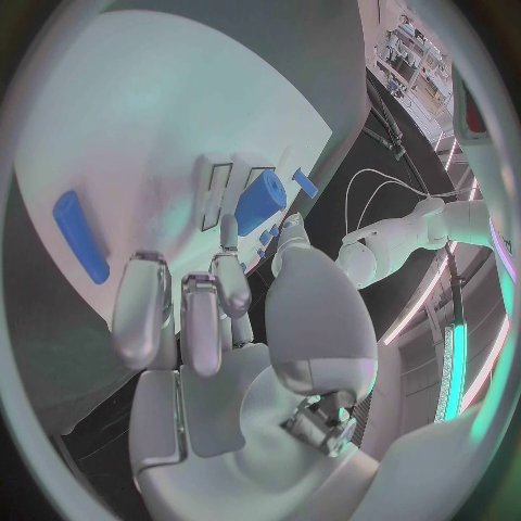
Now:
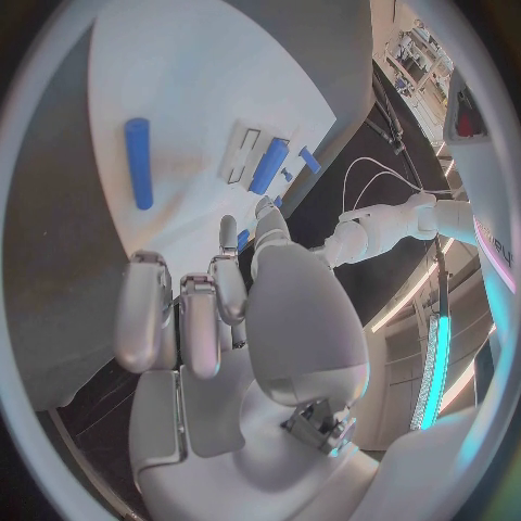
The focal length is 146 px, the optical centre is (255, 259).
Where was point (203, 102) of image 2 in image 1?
[144, 145]
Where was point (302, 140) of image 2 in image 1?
[294, 162]
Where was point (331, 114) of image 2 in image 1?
[326, 128]
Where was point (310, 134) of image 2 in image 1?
[304, 154]
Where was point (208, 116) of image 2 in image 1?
[157, 160]
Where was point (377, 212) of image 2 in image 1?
[383, 228]
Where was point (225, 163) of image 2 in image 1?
[196, 208]
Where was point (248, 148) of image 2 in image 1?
[220, 186]
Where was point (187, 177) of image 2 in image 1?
[149, 234]
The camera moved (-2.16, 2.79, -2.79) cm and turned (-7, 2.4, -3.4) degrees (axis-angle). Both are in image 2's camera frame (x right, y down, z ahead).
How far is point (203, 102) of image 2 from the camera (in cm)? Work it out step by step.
Match in image 1: (144, 145)
Lens distortion: too large to triangulate
Estimated depth ≈ 7.3 cm
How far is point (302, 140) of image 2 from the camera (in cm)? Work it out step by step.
Match in image 1: (294, 162)
Lens distortion: too large to triangulate
Estimated depth ≈ 21.2 cm
